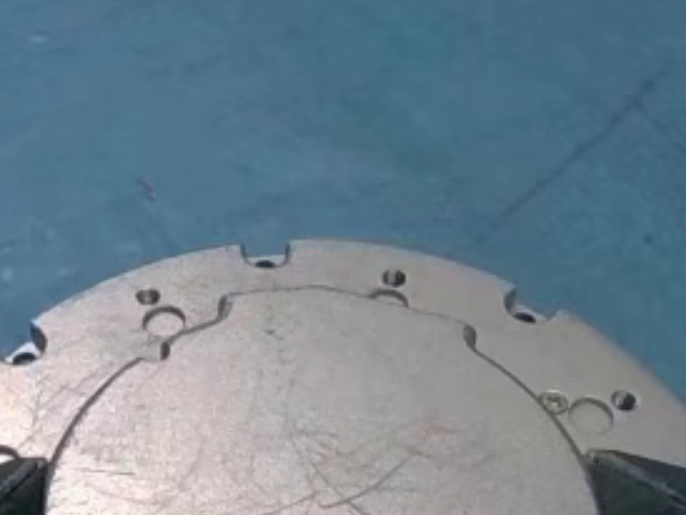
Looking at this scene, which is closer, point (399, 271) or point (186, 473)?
point (186, 473)

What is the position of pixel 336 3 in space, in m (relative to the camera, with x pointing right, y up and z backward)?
(-0.002, 0.070, -0.286)

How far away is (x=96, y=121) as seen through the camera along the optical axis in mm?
236

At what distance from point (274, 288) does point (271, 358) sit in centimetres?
1.9

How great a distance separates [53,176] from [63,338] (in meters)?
0.105

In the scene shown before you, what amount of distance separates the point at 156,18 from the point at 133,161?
6.9 cm

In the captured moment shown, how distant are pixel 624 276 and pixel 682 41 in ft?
0.321

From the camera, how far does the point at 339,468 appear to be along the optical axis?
0.330 feet

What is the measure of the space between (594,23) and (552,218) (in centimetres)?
8.7

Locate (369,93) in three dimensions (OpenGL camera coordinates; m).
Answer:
(0.006, 0.039, -0.251)

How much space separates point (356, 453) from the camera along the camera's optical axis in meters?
0.102

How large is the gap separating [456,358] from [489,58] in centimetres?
16.6

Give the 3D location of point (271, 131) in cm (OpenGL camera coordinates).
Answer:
(-1.7, 2.9, -23.7)

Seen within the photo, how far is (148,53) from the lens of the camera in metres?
0.262

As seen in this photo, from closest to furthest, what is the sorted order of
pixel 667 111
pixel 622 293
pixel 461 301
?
pixel 461 301
pixel 622 293
pixel 667 111

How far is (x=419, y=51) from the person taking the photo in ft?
0.879

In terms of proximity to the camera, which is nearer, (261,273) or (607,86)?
(261,273)

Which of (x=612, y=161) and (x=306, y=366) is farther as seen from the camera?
(x=612, y=161)

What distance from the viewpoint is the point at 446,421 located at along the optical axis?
10.6cm

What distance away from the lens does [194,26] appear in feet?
0.898

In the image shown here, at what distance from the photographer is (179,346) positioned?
11.3cm

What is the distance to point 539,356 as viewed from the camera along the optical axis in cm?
12.2

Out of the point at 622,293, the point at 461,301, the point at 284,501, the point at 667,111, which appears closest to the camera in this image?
the point at 284,501
